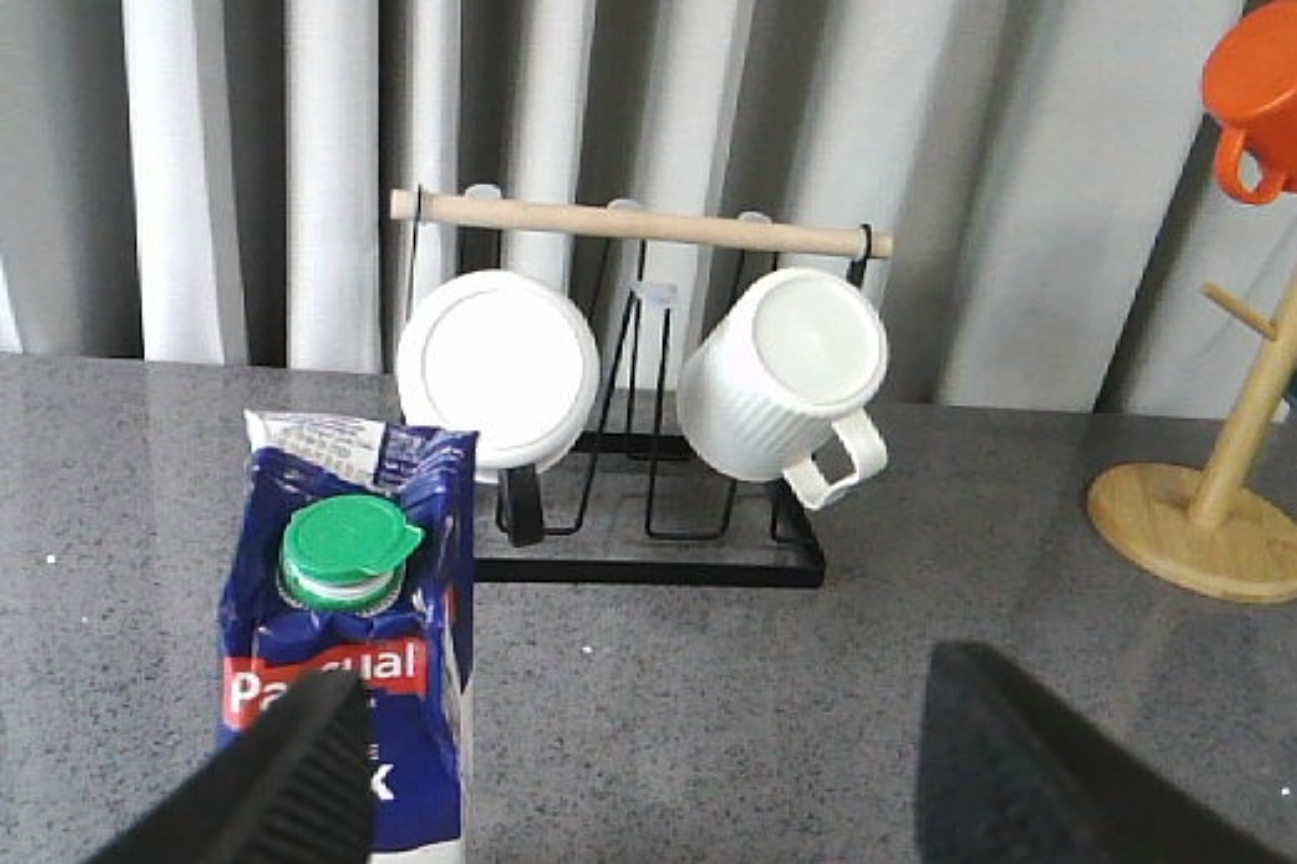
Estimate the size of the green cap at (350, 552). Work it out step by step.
True span ≈ 3.2 cm
Endpoints: (282, 552), (409, 552)
Span in the image = 409 − 282 = 127 px
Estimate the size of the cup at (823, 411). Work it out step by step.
True span ≈ 10.1 cm
Endpoints: (721, 324), (886, 465)
Span in the image = √((886 − 721)² + (465 − 324)²) = 217 px
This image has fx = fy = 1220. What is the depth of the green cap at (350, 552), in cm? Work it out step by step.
Distance from the camera = focal length × true span / span in the image = 1220 × 3.2 / 127 = 30.7 cm
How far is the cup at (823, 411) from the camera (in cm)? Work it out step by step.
Distance from the camera = focal length × true span / span in the image = 1220 × 10.1 / 217 = 56.8 cm
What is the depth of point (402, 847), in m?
0.336
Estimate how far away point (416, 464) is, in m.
0.349
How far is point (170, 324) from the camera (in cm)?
73.7
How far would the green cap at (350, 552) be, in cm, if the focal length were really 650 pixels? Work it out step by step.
Distance from the camera = focal length × true span / span in the image = 650 × 3.2 / 127 = 16.4 cm
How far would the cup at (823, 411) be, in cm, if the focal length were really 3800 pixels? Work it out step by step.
Distance from the camera = focal length × true span / span in the image = 3800 × 10.1 / 217 = 176.9 cm
